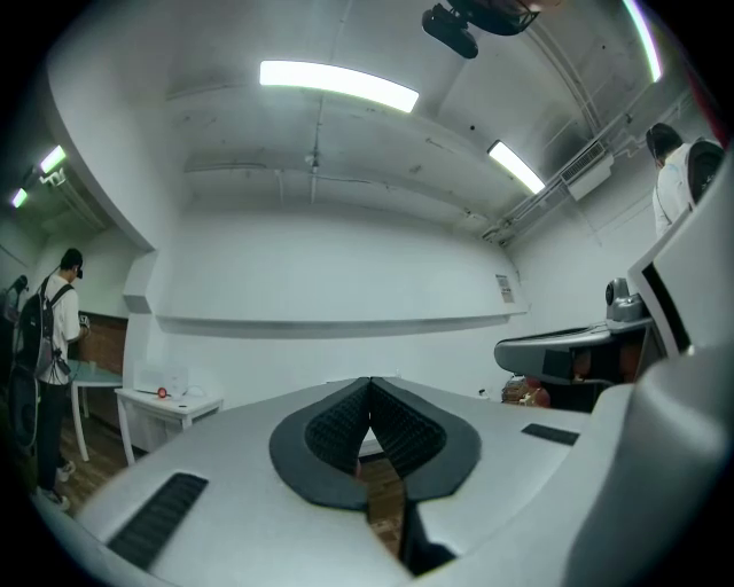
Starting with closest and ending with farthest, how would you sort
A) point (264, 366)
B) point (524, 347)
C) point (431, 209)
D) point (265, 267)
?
point (524, 347)
point (264, 366)
point (265, 267)
point (431, 209)

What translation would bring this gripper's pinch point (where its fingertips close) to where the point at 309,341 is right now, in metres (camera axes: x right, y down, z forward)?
(-0.602, 0.430, 1.496)

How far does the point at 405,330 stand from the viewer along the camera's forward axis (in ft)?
6.406

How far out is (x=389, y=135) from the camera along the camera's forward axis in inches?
61.46

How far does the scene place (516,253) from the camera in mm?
3046

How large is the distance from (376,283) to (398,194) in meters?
1.308

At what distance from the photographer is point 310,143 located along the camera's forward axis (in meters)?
1.522

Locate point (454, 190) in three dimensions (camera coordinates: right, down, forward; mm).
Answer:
(1304, -1555, 2281)

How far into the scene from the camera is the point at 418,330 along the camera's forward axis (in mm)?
2003

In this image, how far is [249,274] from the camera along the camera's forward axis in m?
1.498

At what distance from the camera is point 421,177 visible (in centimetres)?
208.2

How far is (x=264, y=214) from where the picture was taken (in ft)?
5.833

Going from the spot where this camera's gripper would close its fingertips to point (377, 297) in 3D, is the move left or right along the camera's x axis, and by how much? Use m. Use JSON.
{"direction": "right", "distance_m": 0.079}

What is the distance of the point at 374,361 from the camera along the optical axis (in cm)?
172.2

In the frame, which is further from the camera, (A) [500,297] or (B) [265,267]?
(A) [500,297]

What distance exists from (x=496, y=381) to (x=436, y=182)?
3081mm

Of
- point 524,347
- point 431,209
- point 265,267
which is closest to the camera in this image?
point 524,347

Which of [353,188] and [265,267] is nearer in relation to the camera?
[265,267]

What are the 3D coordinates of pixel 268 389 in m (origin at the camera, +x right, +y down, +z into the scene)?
(-0.923, 0.895, 1.330)

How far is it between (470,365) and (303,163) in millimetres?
3296

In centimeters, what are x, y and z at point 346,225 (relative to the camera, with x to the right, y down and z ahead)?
(-28.7, -83.7, 207.9)

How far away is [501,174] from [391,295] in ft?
8.177

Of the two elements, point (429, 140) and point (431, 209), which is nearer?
point (429, 140)

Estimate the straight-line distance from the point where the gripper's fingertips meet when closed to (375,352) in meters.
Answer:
1.755

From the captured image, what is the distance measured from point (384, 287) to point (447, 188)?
1848 millimetres

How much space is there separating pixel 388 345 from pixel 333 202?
1.962 meters

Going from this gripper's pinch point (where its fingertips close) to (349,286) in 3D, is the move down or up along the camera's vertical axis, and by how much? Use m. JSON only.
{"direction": "up", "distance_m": 0.113}
